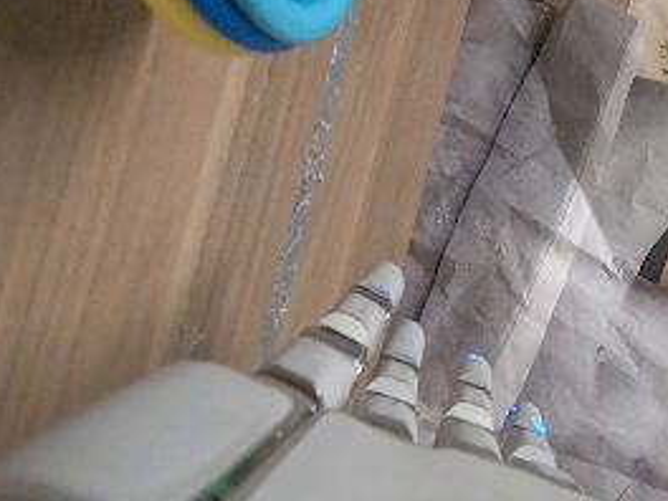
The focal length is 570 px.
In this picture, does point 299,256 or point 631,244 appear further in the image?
point 631,244

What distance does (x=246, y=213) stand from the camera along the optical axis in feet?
0.798

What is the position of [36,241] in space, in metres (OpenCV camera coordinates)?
(-0.062, 0.000, 0.157)

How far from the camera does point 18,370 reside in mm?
160

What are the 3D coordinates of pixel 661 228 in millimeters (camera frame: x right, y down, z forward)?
(304, -23, 478)

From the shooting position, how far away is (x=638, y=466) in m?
0.449

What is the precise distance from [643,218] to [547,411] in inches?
7.63

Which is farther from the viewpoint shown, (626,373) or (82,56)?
(626,373)

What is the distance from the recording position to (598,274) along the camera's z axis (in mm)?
498

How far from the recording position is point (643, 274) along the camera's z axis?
48.7cm

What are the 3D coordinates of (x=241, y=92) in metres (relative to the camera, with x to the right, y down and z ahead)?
(-0.027, -0.049, 0.222)

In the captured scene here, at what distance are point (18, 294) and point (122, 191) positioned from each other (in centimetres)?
3.6

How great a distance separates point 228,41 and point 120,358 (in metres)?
0.111

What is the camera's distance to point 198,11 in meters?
0.101

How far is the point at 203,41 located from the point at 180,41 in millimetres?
83

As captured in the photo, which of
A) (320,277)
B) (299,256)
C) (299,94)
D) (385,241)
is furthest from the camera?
(385,241)

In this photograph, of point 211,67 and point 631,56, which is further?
point 631,56

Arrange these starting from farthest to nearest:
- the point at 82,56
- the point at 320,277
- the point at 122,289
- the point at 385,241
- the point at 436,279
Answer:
the point at 436,279, the point at 385,241, the point at 320,277, the point at 122,289, the point at 82,56

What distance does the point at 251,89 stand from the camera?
227 mm

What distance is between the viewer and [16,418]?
162 millimetres

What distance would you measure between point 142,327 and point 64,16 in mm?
83

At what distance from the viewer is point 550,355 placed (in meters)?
0.482

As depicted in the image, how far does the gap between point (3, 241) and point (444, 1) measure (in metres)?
0.385
